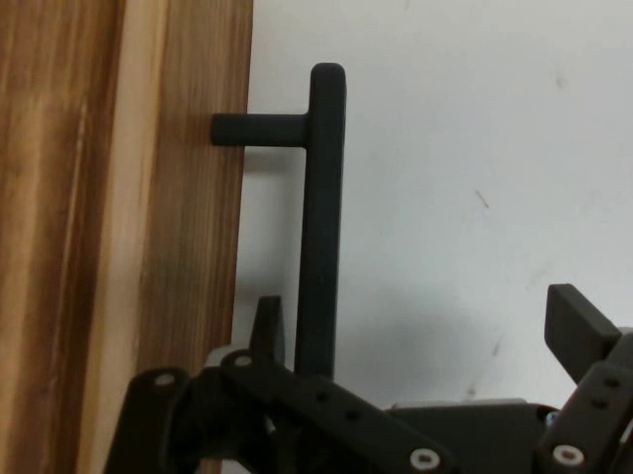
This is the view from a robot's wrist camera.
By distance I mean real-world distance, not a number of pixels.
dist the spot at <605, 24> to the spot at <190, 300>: 23cm
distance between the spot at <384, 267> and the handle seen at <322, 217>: 7cm
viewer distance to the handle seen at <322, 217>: 22cm
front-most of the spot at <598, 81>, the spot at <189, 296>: the spot at <189, 296>
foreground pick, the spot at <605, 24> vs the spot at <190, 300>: the spot at <190, 300>
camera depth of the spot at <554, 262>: 27cm
